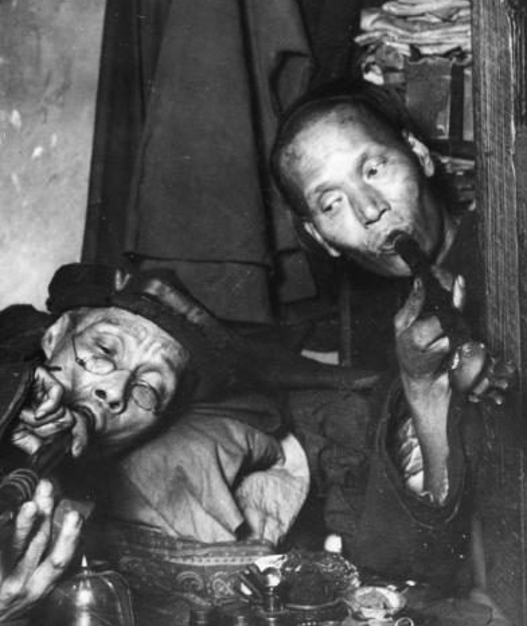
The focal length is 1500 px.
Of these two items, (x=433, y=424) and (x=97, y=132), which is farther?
(x=97, y=132)

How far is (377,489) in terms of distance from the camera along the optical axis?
12.1ft

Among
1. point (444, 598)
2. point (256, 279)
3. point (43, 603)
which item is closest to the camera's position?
point (43, 603)

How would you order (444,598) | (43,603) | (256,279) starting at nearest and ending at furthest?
(43,603)
(444,598)
(256,279)

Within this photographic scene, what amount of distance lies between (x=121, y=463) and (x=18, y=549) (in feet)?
3.28

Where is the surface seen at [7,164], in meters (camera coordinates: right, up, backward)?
(-0.87, 0.50, -5.09)

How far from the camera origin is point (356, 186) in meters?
3.94

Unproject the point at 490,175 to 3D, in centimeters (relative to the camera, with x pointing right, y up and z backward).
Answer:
(50, 30, -334)

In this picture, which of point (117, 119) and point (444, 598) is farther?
point (117, 119)

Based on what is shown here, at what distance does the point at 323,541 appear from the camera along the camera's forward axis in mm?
4143

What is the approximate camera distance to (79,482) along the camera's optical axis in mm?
3959

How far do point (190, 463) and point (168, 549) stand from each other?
9.4 inches

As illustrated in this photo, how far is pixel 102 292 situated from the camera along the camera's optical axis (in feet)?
13.0

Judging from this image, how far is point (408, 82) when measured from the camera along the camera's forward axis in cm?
432

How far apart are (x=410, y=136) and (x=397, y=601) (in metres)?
1.29

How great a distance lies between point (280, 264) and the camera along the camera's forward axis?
4.63 meters

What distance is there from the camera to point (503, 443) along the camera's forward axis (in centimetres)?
343

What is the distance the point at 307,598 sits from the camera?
3.56m

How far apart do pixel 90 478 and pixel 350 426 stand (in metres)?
0.75

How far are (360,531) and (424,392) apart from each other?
410 mm

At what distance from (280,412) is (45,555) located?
1.29 metres

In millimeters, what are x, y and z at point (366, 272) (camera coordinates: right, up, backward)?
(312, 123, -4583)

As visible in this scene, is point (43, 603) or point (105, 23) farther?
point (105, 23)
